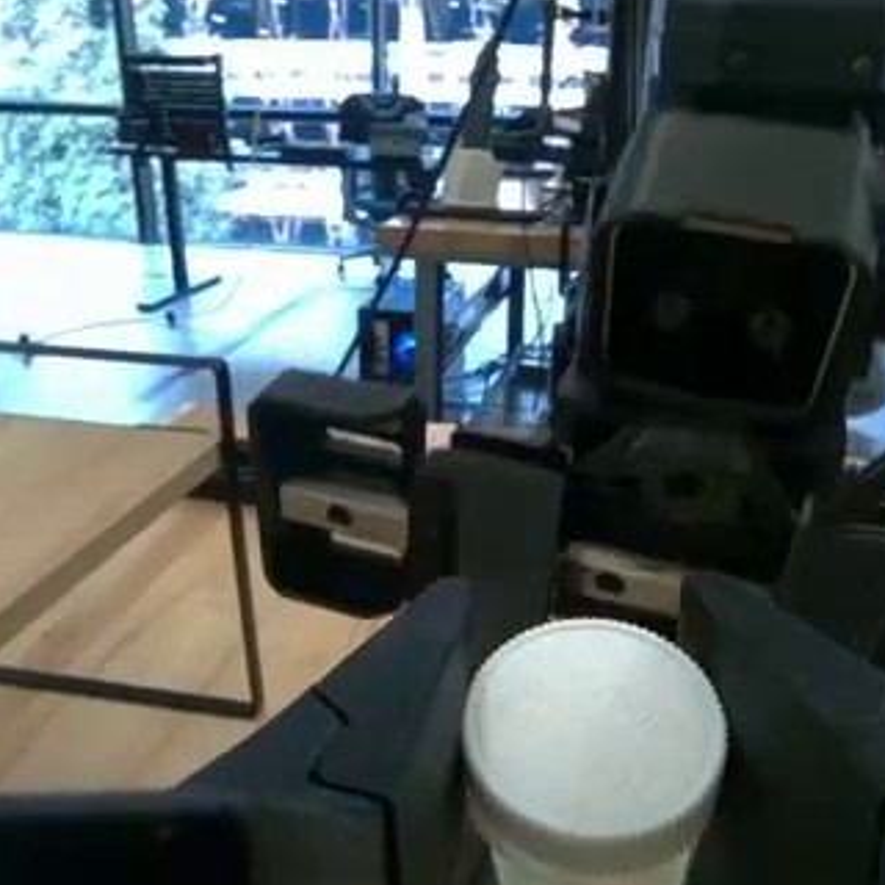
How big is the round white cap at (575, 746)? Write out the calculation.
Real span ~ 2.5 cm
Edge pixels: (466, 746), (725, 746)
Span in pixels = 725 - 466 = 259 px
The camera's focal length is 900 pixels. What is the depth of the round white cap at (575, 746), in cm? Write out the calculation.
Depth = focal length * real span / span in pixels = 900 * 2.5 / 259 = 8.7 cm
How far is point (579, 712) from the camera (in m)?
0.09
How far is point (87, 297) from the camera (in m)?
3.98
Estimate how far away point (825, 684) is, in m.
0.07
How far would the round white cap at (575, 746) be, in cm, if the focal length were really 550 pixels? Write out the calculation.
Depth = focal length * real span / span in pixels = 550 * 2.5 / 259 = 5.3 cm
